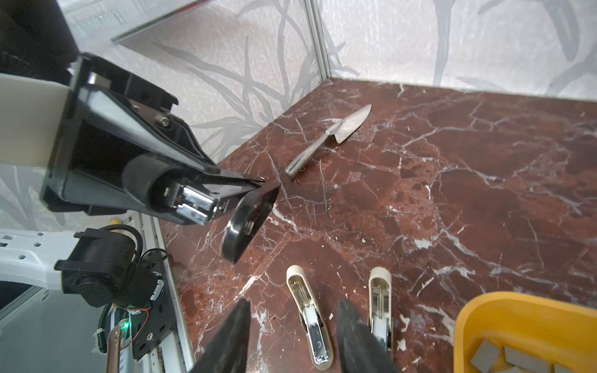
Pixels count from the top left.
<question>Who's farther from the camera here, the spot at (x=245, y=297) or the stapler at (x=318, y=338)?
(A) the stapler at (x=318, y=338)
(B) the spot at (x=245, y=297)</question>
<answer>(B)</answer>
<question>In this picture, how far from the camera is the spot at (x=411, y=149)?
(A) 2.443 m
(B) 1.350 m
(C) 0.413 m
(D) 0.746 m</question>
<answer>(C)</answer>
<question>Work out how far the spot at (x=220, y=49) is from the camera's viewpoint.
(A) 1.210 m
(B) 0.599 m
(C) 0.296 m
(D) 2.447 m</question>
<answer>(B)</answer>
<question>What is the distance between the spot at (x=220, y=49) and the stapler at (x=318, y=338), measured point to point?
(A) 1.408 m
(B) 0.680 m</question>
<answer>(B)</answer>
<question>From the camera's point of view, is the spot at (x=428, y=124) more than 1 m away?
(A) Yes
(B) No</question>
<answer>(B)</answer>
